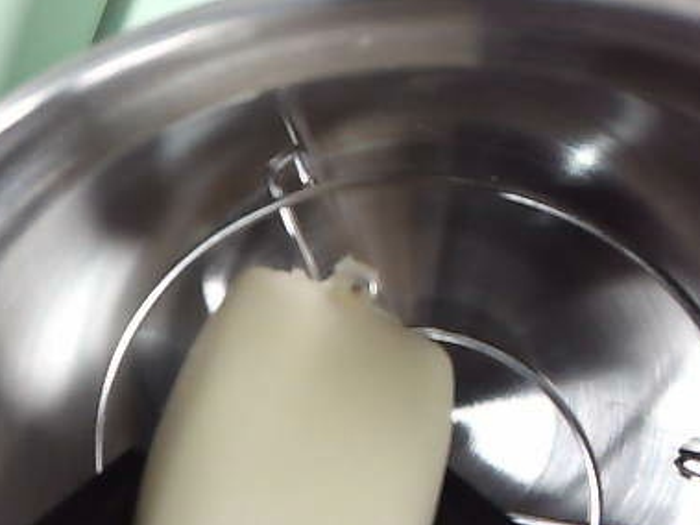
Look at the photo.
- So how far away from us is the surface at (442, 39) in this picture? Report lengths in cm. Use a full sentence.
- Along the camera's viewing axis, the surface at (442, 39) is 9.7 cm out.
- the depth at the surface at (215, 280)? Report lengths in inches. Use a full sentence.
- The z-distance from the camera to the surface at (215, 280) is 5.9 in.
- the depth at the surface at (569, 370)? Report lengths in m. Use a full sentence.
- The z-distance from the camera to the surface at (569, 370) is 0.148 m.
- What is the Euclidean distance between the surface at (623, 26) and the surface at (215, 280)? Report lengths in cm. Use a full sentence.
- The segment joining the surface at (623, 26) and the surface at (215, 280) has a length of 8.5 cm.
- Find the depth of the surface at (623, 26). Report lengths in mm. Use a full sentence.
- The surface at (623, 26) has a depth from the camera of 87 mm.
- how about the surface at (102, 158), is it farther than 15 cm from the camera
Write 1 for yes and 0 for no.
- 0
